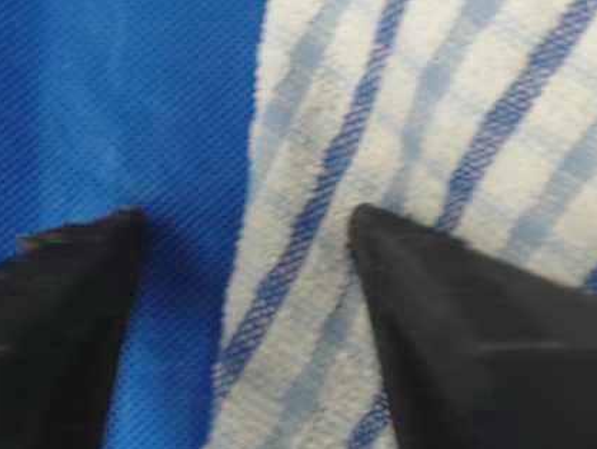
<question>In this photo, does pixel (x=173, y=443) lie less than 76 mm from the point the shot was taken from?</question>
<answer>nope</answer>
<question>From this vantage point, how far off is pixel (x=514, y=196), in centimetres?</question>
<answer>That's 15.3 cm.</answer>
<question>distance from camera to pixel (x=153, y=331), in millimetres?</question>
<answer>Looks like 168 mm.</answer>
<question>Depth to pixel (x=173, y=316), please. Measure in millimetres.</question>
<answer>Around 168 mm.</answer>
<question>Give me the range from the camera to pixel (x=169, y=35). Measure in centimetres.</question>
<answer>17.1 cm.</answer>
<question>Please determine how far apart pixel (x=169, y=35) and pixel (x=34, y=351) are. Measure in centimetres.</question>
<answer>Just about 8.9 cm.</answer>
